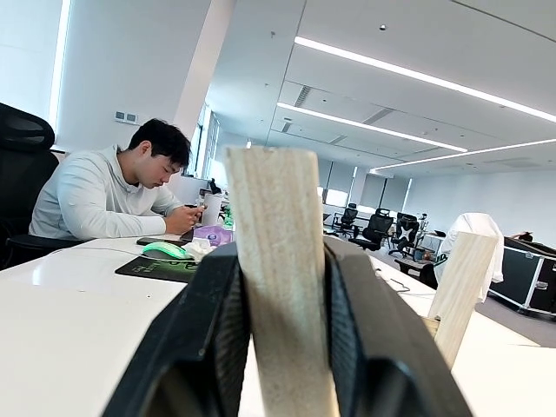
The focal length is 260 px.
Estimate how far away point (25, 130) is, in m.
1.106
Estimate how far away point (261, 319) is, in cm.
7.5
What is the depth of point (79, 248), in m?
0.680
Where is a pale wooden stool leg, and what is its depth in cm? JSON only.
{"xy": [271, 192], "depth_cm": 6.9}
